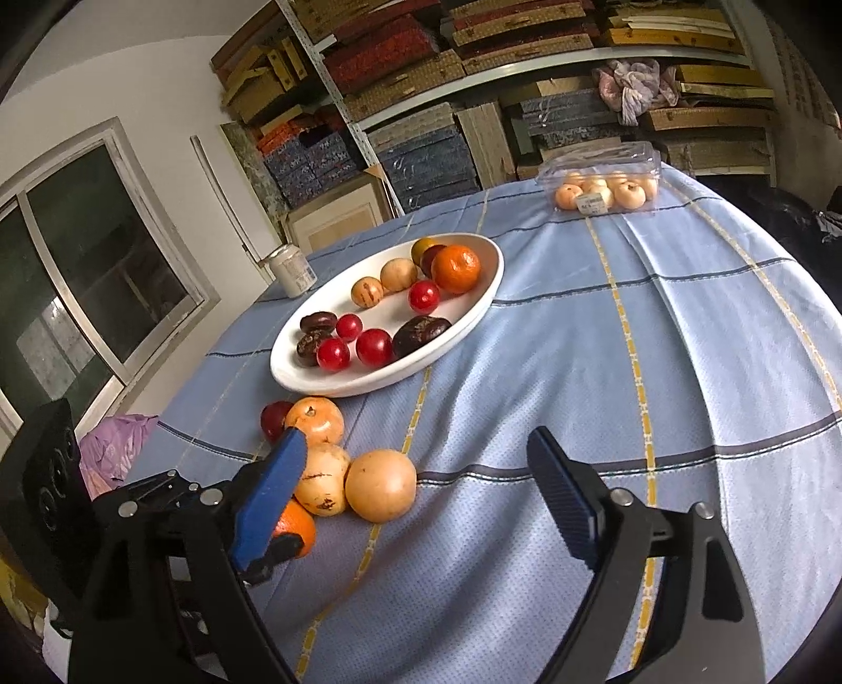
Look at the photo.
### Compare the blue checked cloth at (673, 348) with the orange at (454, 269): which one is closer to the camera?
The blue checked cloth.

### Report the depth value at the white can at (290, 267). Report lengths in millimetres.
517 millimetres.

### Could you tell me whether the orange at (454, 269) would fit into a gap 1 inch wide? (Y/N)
N.

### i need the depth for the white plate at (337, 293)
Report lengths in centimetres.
40.9 centimetres.

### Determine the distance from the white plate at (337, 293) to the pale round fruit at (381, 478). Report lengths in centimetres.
29.5 centimetres.

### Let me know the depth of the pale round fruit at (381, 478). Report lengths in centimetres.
16.3 centimetres.

